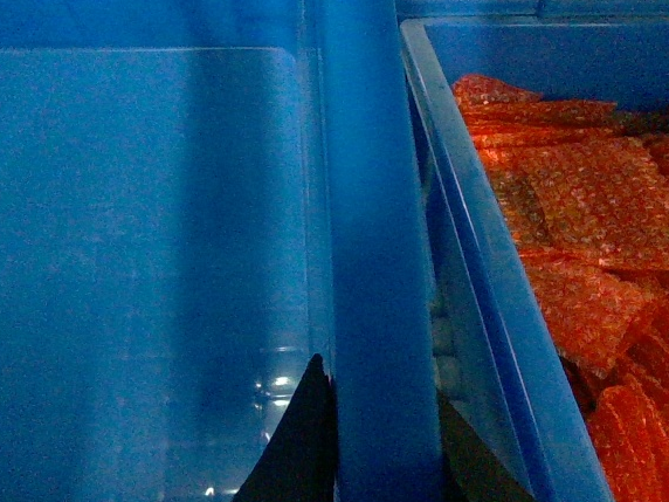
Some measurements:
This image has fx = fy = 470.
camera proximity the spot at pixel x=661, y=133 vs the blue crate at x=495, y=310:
The blue crate at x=495, y=310.
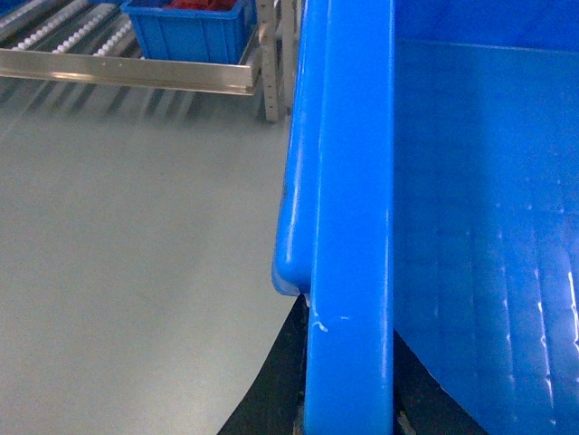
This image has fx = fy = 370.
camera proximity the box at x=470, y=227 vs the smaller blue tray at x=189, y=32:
The box.
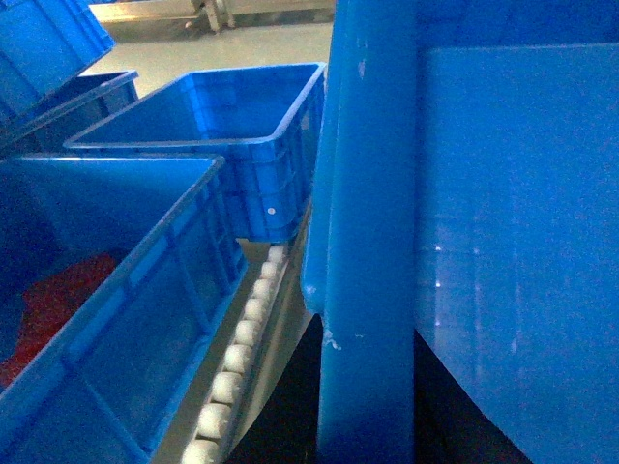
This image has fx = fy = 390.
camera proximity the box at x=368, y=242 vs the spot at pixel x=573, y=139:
The box at x=368, y=242.
